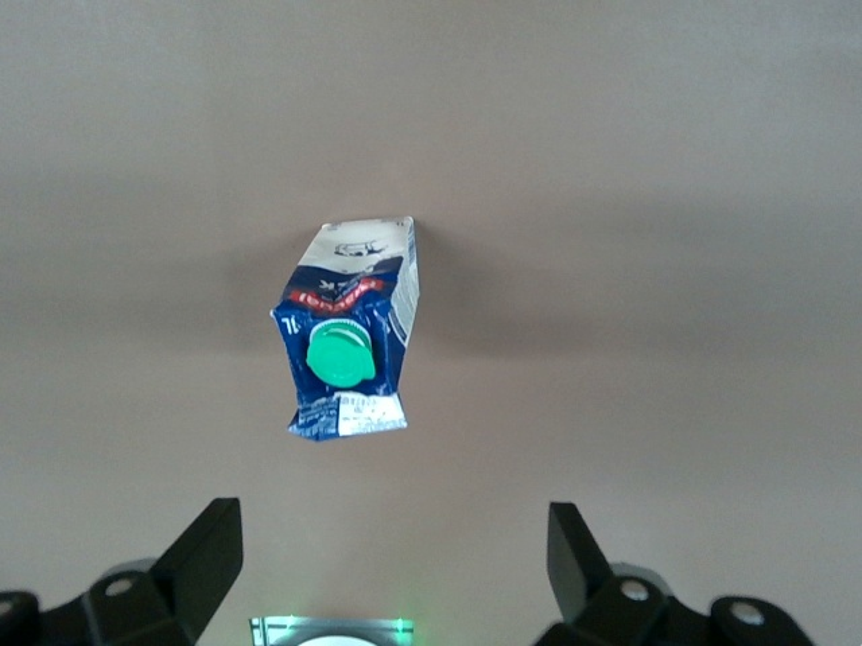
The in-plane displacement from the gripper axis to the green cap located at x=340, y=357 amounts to 34 mm left and 33 mm up.
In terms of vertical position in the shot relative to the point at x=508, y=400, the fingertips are further down.
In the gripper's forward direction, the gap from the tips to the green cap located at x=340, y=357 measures 95 mm.
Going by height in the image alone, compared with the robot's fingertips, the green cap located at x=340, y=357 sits higher.
